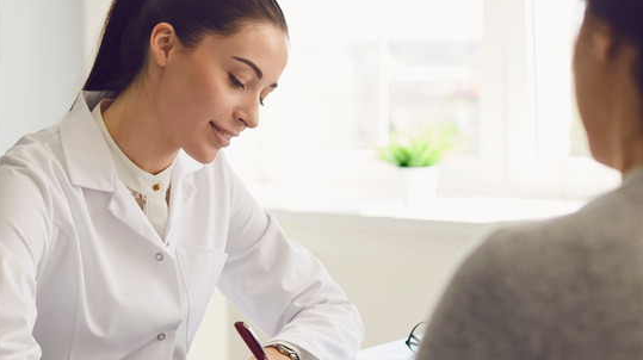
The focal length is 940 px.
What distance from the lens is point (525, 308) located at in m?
0.55

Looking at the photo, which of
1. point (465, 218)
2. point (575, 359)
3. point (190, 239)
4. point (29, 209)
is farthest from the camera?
point (465, 218)

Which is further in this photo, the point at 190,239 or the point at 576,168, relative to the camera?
the point at 576,168

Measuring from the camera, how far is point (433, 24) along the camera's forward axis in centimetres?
286

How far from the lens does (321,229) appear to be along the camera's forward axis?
2729 millimetres

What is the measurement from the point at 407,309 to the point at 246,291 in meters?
0.85

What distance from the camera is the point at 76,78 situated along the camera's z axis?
2998 millimetres

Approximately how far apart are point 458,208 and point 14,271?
60.3 inches

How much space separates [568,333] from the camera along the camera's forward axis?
0.54 m

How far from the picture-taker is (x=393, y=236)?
2592 mm

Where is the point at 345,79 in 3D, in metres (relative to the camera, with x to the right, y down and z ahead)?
(0.08, -0.32, 3.04)

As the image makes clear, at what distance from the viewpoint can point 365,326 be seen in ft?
8.70

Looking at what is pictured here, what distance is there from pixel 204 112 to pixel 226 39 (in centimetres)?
13

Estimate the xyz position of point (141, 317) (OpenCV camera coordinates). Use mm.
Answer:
(-295, 226, 1554)

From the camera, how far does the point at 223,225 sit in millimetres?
1771

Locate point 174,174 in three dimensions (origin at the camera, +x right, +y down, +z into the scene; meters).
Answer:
(-0.26, -0.01, 1.70)

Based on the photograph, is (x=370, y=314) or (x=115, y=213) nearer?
(x=115, y=213)

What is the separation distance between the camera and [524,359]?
1.81ft

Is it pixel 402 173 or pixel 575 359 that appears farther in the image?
pixel 402 173

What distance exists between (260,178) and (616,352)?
106 inches

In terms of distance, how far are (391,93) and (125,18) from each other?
4.55 ft

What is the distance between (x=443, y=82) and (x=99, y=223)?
1.54m

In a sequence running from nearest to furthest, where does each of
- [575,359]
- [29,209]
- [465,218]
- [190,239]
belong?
1. [575,359]
2. [29,209]
3. [190,239]
4. [465,218]
